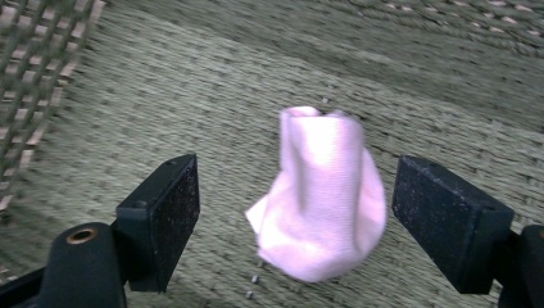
Judging by eye, point x=261, y=220 is 16.2 cm from the camera.
In camera coordinates, the pink cloth located at x=325, y=195 has a depth of 12.0 cm.
From where the picture was taken, point x=258, y=162 is about 18.2 cm away.
